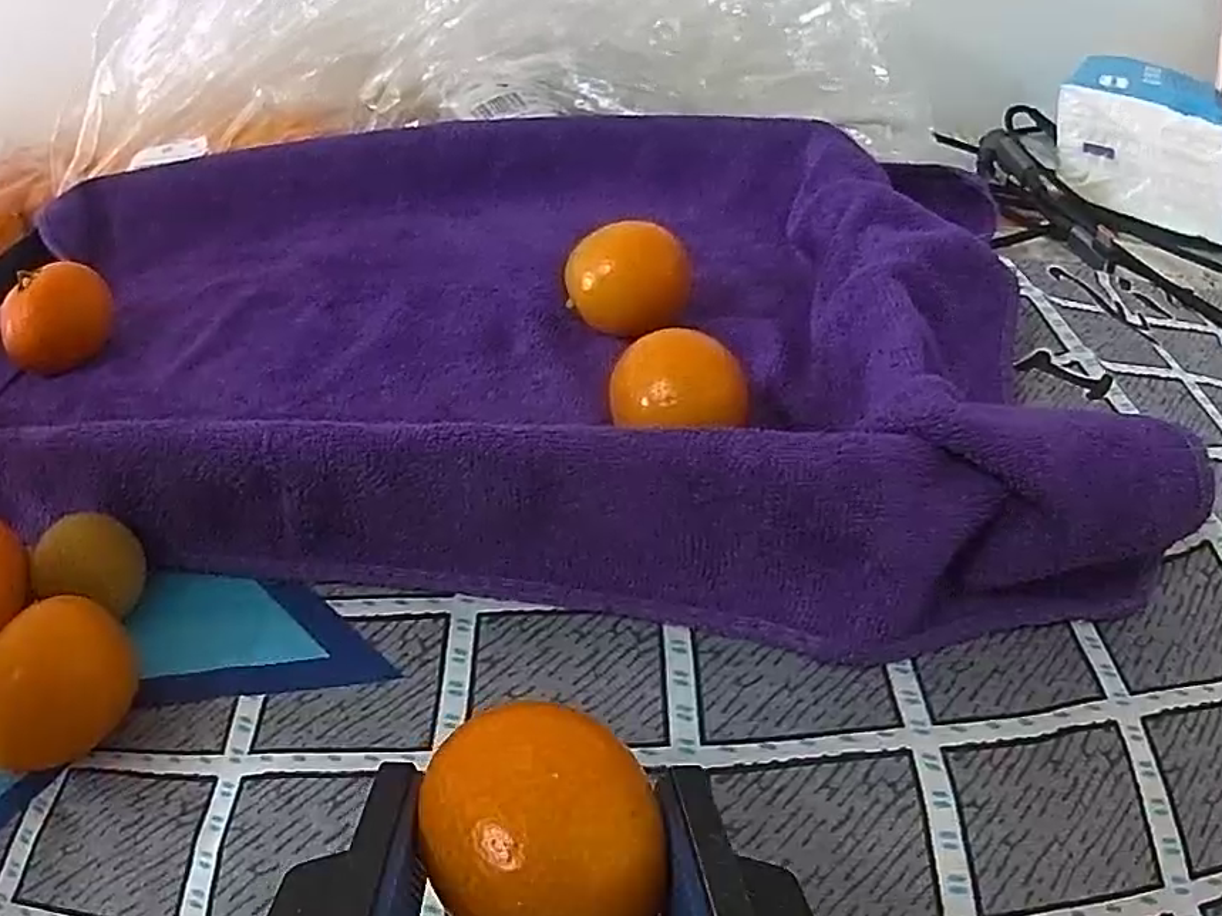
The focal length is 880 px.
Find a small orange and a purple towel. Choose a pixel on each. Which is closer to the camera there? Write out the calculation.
Small orange: pixel (669, 379), depth ≈ 18.4 cm
Purple towel: pixel (346, 379), depth ≈ 24.1 cm
Comparison: 18.4 < 24.1
Closer: small orange
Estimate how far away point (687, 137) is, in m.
0.293
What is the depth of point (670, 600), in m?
0.168
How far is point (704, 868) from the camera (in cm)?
9.0
